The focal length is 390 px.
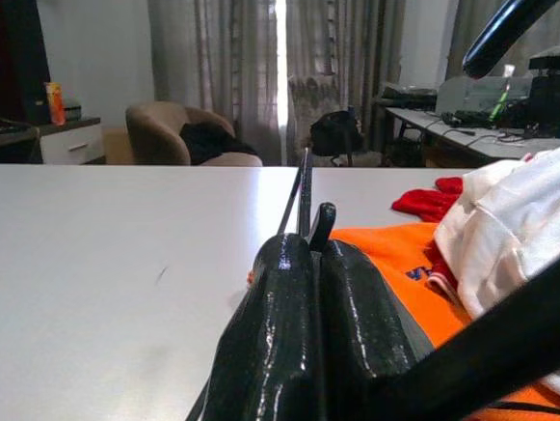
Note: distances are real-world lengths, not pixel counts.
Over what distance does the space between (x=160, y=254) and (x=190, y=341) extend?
0.144 metres

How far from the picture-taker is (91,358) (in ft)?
0.813

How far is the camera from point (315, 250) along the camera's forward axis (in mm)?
97

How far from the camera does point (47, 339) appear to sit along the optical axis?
26.5 cm

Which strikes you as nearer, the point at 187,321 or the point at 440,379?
the point at 440,379

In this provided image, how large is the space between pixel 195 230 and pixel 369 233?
0.210m

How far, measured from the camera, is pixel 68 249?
0.396 metres

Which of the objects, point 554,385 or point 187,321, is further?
point 187,321

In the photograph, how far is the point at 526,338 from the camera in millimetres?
64

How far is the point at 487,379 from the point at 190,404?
0.191 meters

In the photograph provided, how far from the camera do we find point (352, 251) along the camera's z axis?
8.9 cm

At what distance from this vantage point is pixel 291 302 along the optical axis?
6.7cm

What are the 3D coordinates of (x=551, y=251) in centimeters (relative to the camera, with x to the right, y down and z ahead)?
(12.8, 1.9, 18.3)

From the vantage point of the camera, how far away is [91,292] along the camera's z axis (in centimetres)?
32.2

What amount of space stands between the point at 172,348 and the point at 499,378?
23.1 centimetres

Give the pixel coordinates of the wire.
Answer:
(293, 192)

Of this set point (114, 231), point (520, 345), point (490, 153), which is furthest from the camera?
point (490, 153)

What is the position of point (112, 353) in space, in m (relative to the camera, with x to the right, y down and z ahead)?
(-0.109, 0.093, 0.253)
